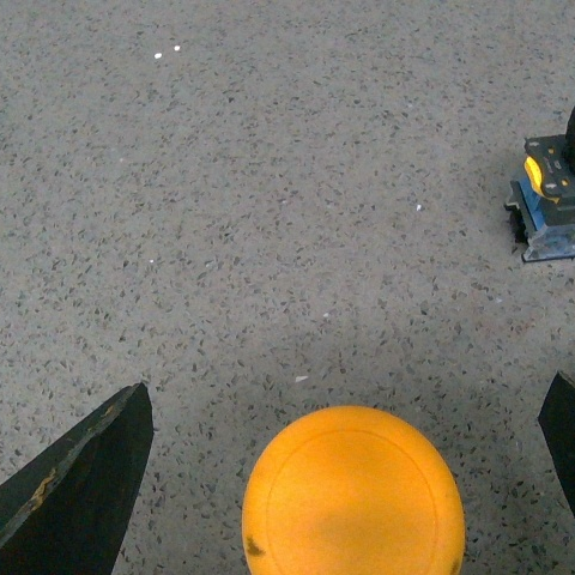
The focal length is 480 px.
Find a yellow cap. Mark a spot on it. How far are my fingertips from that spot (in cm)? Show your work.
Where the fingertips would meet: pixel (337, 395), depth ≈ 10.2 cm
Yellow cap: pixel (352, 496), depth ≈ 8.0 cm
Ahead = object depth - fingertip depth = 8.0 - 10.2 = -2.2 cm
Right of the fingertips ≈ 0.1 cm
Down from the fingertips ≈ 1.3 cm
Total distance = √(ahead² + right² + down²) = √((-2.2)² + 0.1² + 1.3²) = 2.6 cm
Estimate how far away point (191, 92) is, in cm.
24.9
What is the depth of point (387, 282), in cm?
18.5
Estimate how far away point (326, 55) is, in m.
0.25
